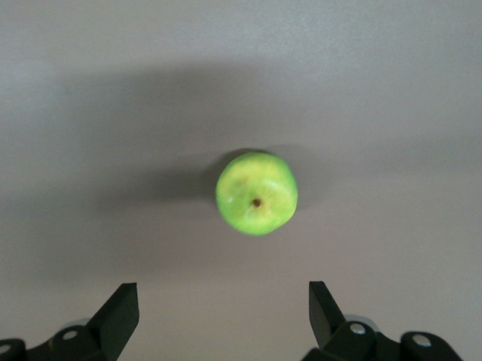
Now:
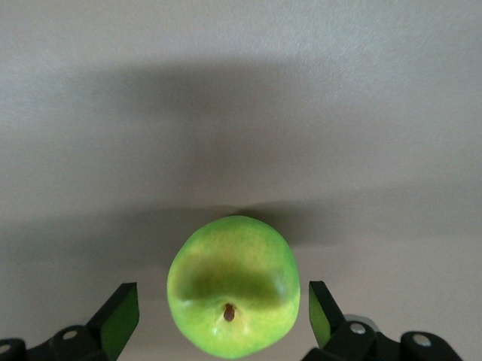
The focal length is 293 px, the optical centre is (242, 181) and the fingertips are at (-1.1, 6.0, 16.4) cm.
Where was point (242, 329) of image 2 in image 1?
[265, 212]
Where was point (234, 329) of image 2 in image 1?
[260, 212]
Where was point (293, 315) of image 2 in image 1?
[294, 204]
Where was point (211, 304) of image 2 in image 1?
[246, 198]
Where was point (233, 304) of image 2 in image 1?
[258, 198]
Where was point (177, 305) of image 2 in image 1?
[224, 201]
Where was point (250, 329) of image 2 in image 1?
[269, 211]
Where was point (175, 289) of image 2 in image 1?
[223, 192]
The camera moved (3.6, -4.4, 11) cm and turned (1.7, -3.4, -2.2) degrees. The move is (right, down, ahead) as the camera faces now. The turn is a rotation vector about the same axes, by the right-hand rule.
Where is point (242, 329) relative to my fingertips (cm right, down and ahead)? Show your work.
In image 1: (265, 212)
Lens distortion: small
Corrected for the turn = (265, 212) rotated by (-1.7, 3.4, 2.2) degrees = (281, 222)
Shift in y = 222 - 329 = -107 px
Pixels from centre = 222 - 181 = 41 px
Depth = (focal length · move down - pixels from centre · move ahead) / shift = (293 · (-4.4) - 41 · 11) / (-107) = (-1289.2 - 451) / (-107) = -1740.2 / (-107) = 16.3 cm
Right of the camera = (x - centre x) · depth / focal length = (242 - 242) · 16.3 / 293 = 0.0 cm
Down from the camera = (y - centre y) · depth / focal length = (329 - 181) · 16.3 / 293 = 8.2 cm
Offset = (right, down, depth) - fingertips = (0.0, 8.2, 16.3) - (-1.1, 6.0, 16.4) = (1.1, 2.2, -0.1) cm
Between the fingers? no
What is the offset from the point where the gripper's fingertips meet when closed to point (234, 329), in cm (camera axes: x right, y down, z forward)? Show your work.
In image 1: (260, 212)
Lens distortion: small
Corrected for the turn = (260, 212) rotated by (-1.7, 3.4, 2.2) degrees = (276, 222)
Shift in y = 222 - 329 = -107 px
Pixels from centre = 222 - 181 = 41 px
Depth = (focal length · move down - pixels from centre · move ahead) / shift = (293 · (-4.4) - 41 · 11) / (-107) = (-1289.2 - 451) / (-107) = -1740.2 / (-107) = 16.3 cm
Right of the camera = (x - centre x) · depth / focal length = (234 - 242) · 16.3 / 293 = -0.4 cm
Down from the camera = (y - centre y) · depth / focal length = (329 - 181) · 16.3 / 293 = 8.2 cm
Offset = (right, down, depth) - fingertips = (-0.4, 8.2, 16.3) - (-1.1, 6.0, 16.4) = (0.7, 2.2, -0.1) cm
Between the fingers? no
